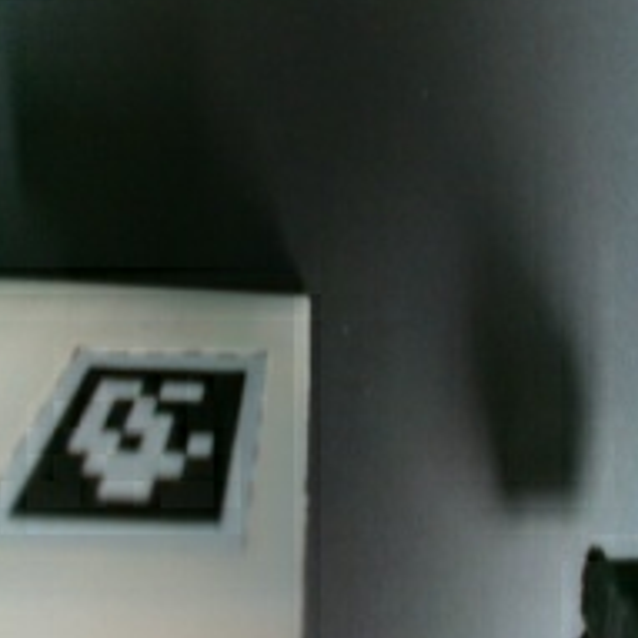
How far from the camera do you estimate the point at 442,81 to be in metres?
0.08

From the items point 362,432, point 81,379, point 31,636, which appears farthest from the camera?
point 362,432

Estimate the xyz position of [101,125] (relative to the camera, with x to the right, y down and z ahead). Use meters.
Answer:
(-0.033, -0.017, 0.081)

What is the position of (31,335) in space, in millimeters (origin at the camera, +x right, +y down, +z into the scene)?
(-40, 1, 75)

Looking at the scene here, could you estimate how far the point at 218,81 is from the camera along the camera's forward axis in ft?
0.26

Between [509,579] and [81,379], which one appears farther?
[509,579]

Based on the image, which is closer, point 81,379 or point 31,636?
point 31,636

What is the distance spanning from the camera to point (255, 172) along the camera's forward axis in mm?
82

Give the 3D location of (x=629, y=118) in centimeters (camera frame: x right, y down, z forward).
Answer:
(4.7, -1.7, 8.0)

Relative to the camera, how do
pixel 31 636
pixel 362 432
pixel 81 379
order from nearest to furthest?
pixel 31 636 < pixel 81 379 < pixel 362 432

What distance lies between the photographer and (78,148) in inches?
3.20

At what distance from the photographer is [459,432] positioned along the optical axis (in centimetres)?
9.0

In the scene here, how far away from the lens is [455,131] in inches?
3.16

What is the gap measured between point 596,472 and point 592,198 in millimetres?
28

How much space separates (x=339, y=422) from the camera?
0.09m

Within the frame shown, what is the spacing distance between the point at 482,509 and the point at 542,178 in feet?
0.11

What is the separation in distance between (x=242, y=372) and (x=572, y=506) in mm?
61

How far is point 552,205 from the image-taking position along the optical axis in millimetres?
82

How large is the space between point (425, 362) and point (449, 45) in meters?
0.03

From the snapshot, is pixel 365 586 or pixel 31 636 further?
pixel 365 586

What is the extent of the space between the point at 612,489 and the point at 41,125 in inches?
3.93

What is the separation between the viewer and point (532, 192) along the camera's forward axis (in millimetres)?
82

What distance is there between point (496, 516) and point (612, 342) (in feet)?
0.08
